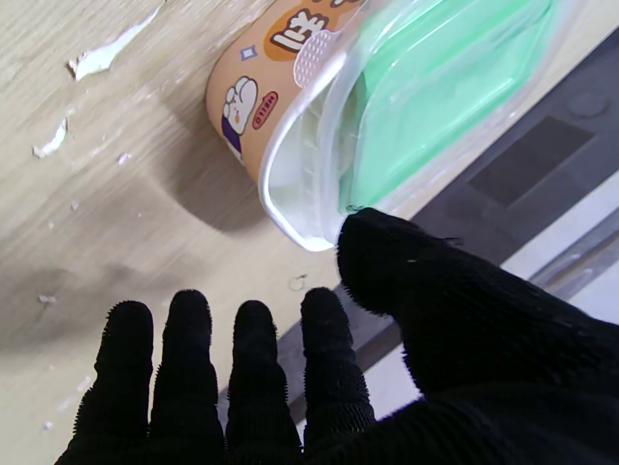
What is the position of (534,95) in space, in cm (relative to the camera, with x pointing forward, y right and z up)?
(44.0, 26.0, 15.9)

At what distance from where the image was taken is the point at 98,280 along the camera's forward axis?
175mm

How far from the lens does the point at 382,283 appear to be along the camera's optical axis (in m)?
0.08

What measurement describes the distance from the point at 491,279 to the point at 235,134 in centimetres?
10.4

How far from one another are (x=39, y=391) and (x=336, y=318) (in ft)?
0.66

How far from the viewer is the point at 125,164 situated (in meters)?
0.14

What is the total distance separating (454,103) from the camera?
0.18 metres

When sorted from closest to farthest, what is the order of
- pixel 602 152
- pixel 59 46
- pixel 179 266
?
pixel 59 46
pixel 179 266
pixel 602 152

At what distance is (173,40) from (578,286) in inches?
16.62

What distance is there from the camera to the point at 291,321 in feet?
1.39

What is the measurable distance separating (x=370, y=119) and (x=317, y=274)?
0.845 ft

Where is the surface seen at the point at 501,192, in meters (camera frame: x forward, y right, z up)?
(0.443, 0.225, 0.047)

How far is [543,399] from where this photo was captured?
0.05m

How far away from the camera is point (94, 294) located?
17.9 cm

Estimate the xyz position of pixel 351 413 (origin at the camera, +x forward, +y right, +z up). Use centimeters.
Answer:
(11.2, 1.3, -5.7)

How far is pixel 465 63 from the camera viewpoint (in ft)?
0.52

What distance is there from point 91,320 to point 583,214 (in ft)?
1.54

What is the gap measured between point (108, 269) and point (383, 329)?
1.007 feet

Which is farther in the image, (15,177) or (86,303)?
(86,303)

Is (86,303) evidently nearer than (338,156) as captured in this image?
No

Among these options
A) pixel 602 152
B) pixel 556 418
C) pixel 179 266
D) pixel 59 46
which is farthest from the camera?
pixel 602 152

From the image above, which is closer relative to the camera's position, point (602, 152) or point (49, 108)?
point (49, 108)

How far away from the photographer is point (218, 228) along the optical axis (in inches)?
8.42
